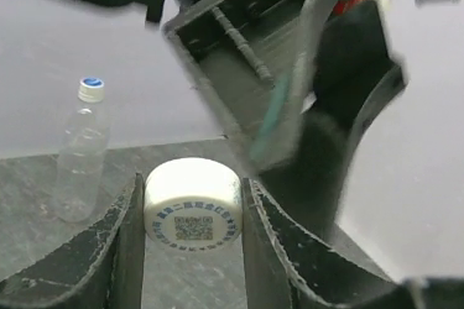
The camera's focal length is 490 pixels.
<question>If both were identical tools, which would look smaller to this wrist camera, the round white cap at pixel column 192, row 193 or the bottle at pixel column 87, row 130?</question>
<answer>the bottle</answer>
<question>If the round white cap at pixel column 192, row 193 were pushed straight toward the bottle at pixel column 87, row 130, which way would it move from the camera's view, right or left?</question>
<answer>left</answer>
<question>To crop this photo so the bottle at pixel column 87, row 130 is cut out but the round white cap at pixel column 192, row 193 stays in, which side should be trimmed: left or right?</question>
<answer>left</answer>
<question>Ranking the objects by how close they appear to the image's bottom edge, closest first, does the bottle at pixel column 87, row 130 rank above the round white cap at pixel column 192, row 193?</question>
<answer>no</answer>
